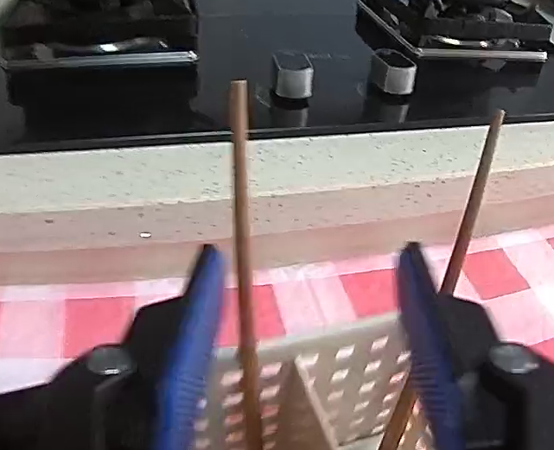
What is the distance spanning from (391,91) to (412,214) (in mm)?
134

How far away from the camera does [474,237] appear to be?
485 mm

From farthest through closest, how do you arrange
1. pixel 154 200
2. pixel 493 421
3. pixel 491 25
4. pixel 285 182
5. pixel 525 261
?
1. pixel 491 25
2. pixel 525 261
3. pixel 285 182
4. pixel 154 200
5. pixel 493 421

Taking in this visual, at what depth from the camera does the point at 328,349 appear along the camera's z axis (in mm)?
227

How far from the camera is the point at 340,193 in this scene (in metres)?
0.39

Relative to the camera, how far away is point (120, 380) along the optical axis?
0.08 metres

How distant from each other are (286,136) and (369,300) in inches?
5.99

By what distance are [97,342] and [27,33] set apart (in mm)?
317

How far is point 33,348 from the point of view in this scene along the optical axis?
14.48 inches

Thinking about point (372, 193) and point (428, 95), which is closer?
point (372, 193)

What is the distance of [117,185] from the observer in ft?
1.23

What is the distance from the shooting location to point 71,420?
0.234 feet

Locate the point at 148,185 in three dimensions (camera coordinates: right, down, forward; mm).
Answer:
(-93, -27, 377)

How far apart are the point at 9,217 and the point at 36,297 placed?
3.52 inches

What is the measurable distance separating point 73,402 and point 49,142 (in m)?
0.37

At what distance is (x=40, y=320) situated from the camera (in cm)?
38.9

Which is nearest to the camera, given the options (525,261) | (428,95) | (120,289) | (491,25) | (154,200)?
(154,200)

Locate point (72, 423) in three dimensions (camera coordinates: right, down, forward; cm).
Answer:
(-3.0, 3.0, 7.1)

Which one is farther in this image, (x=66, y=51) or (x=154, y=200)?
(x=66, y=51)

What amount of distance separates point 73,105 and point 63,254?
142 mm

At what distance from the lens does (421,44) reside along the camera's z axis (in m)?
0.59

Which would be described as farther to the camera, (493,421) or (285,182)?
(285,182)

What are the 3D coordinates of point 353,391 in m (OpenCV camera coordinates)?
(0.037, 0.085, 0.258)
